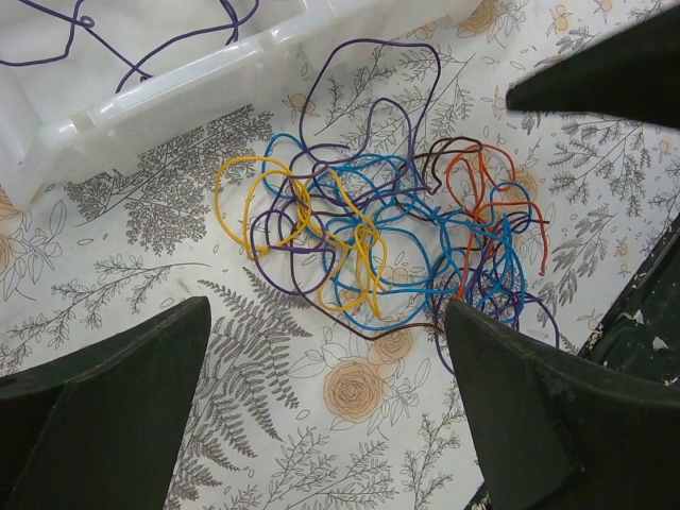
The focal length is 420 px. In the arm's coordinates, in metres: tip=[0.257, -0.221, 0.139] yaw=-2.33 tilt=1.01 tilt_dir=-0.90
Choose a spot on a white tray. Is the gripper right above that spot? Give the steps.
White tray: at (67, 130)
Going straight down, the gripper lands at: (290, 308)
Gap right in the picture ≈ -0.106 m
Gap up in the picture ≈ 0.074 m
Picture right, in the arm's axes = (cos(yaw), sin(yaw)) = (cos(-2.33), sin(-2.33)) = (-0.688, -0.725)
Picture up, in the arm's axes = (-sin(yaw), cos(yaw)) = (0.725, -0.688)
Move = gap right × picture right + gap up × picture up = -0.106 × (-0.688, -0.725) + 0.074 × (0.725, -0.688) = (0.127, 0.026) m
Goal = tip + move = (0.257, -0.221) + (0.127, 0.026) = (0.384, -0.195) m
Length of the move = √(0.127² + 0.026²) = 0.130 m
Lined up (within 0.02 m)? 0.130 ≥ 0.02, so no
